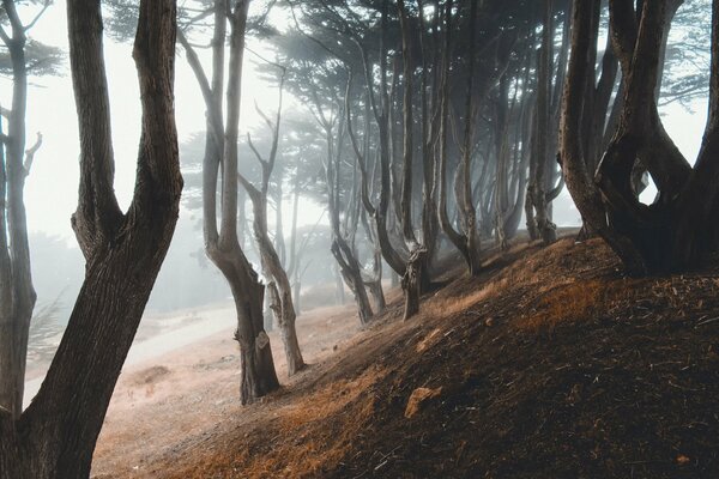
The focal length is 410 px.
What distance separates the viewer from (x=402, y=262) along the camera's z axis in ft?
29.2

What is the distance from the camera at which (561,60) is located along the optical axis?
8.15m

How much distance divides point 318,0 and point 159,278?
153ft

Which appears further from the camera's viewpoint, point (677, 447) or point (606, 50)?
point (606, 50)

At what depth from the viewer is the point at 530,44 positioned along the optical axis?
9.98 metres

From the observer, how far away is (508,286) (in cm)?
493

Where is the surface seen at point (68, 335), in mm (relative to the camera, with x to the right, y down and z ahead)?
(-1680, 558, 2371)

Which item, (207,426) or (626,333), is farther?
(207,426)

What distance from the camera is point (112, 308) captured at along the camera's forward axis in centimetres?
243

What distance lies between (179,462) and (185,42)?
5.33m

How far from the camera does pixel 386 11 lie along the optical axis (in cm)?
830

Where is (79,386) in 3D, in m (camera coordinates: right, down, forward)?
(-1.58, 0.83, 2.32)

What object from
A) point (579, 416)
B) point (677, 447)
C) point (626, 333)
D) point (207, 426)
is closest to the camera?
point (677, 447)

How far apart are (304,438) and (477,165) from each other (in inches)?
706

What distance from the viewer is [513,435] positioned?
1.85 meters

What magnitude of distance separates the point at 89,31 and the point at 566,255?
5072mm

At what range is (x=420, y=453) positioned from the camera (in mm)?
2068

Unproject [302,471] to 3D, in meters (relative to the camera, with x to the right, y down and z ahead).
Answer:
(-0.35, 1.43, 2.53)

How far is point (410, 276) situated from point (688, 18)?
1097 cm

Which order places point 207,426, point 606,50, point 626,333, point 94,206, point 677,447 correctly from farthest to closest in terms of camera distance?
point 207,426, point 606,50, point 94,206, point 626,333, point 677,447

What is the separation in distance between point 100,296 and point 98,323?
0.16 m

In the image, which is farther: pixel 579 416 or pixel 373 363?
pixel 373 363

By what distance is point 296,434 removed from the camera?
10.8 ft
